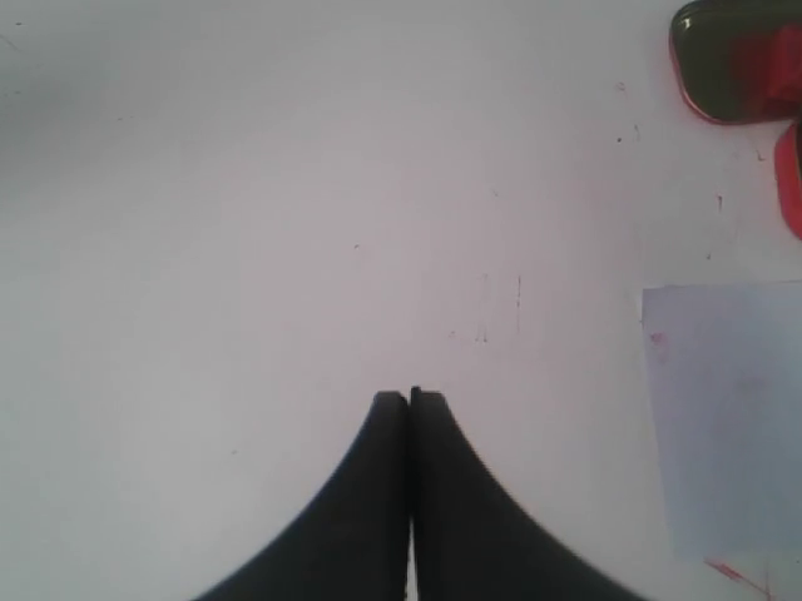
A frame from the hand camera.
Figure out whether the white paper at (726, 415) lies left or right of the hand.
right

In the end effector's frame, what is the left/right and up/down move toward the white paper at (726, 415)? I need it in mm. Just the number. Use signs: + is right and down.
[174, 117]

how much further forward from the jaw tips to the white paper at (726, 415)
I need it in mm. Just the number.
185

